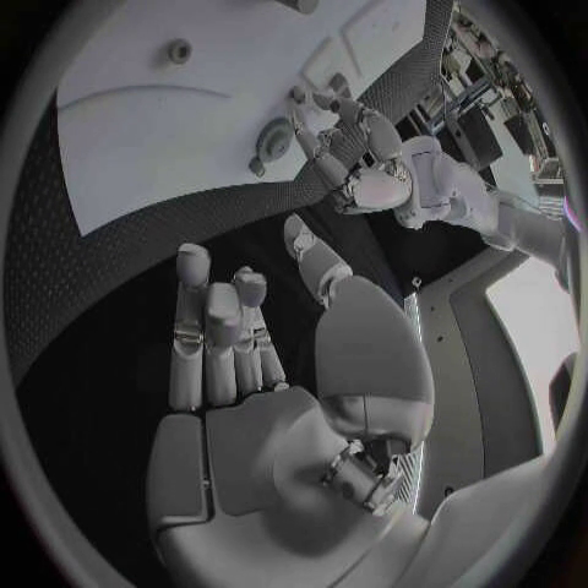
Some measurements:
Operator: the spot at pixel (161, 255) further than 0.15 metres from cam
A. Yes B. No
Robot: A
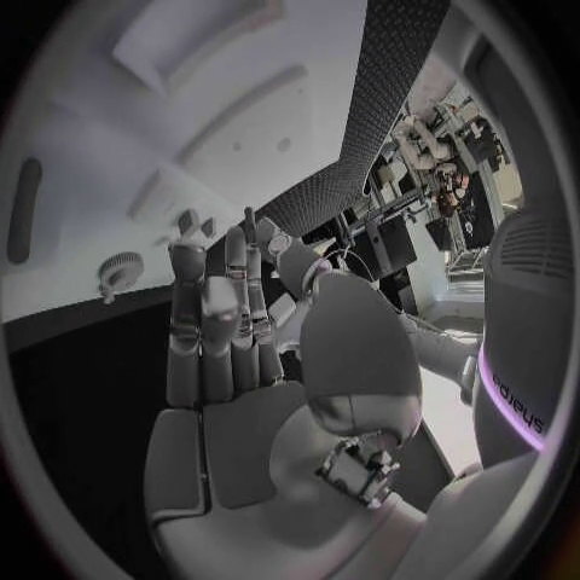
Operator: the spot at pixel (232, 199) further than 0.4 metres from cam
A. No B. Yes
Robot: A
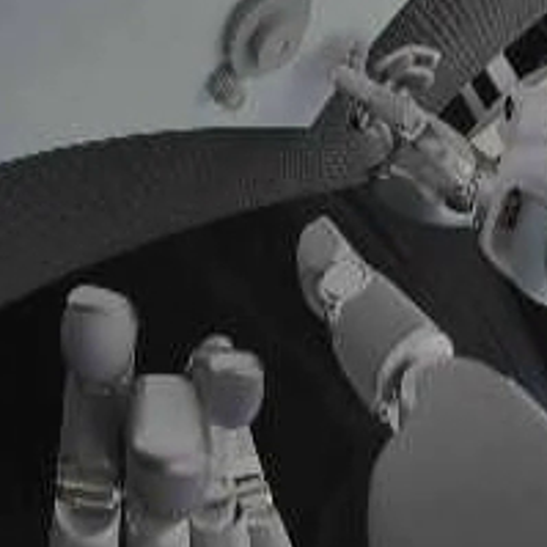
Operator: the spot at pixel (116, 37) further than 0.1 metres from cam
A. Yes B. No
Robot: A
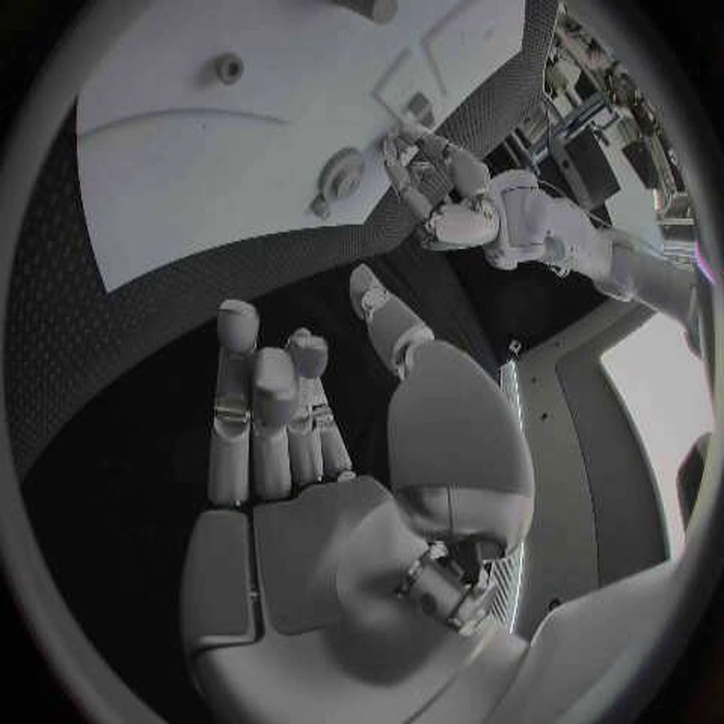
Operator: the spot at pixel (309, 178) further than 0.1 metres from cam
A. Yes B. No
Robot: A
